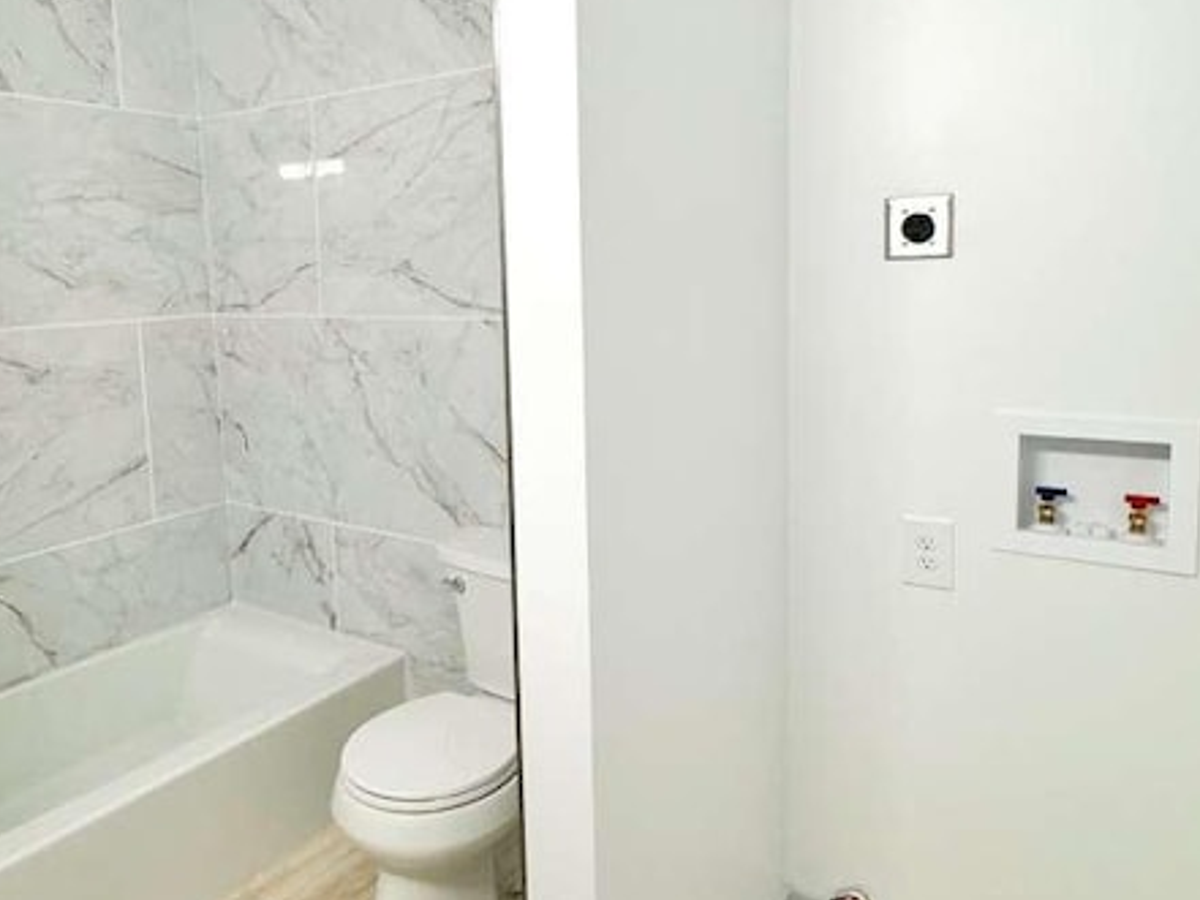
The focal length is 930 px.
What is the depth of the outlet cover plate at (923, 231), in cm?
150.7
